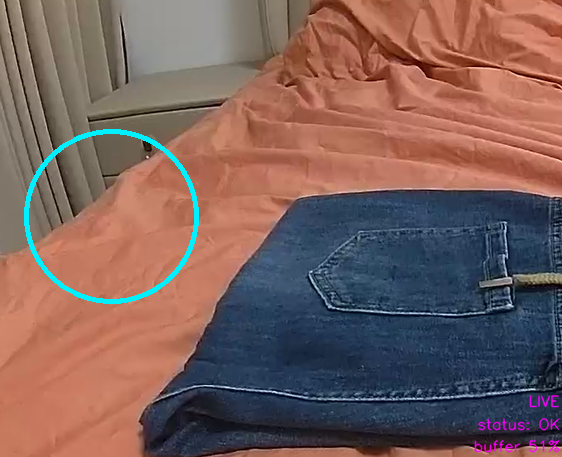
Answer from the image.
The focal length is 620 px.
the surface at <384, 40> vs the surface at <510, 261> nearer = the surface at <510, 261>
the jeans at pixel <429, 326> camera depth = 36.0 centimetres
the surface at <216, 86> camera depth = 147.3 centimetres
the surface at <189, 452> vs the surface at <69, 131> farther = the surface at <69, 131>
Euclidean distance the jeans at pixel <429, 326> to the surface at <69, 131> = 123.6 centimetres
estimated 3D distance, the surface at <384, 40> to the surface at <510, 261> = 73.6 centimetres
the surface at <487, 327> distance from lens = 34.4 centimetres
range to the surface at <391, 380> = 33.4 centimetres
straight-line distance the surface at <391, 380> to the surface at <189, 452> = 12.2 centimetres
